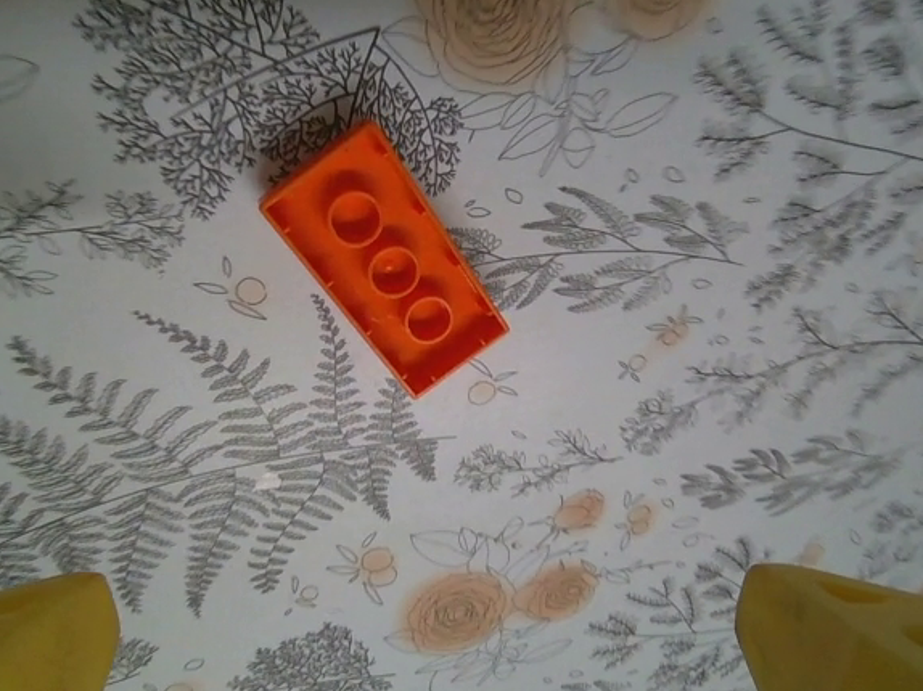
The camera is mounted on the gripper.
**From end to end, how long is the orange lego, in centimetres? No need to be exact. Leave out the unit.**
6

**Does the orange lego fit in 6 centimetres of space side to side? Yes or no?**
Yes.

